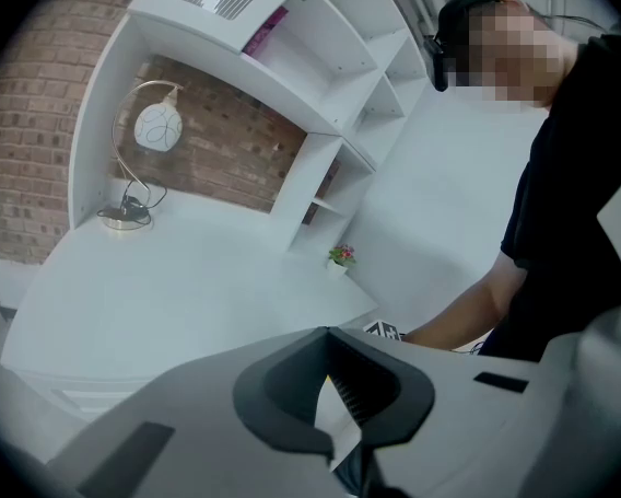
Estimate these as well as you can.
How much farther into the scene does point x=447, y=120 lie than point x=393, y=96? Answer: approximately 8.1 cm
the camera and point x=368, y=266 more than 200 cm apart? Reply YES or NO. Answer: NO
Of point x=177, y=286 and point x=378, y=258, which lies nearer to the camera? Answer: point x=177, y=286
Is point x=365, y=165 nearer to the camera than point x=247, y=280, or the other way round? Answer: point x=247, y=280
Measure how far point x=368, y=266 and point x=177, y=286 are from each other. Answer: approximately 87.2 cm
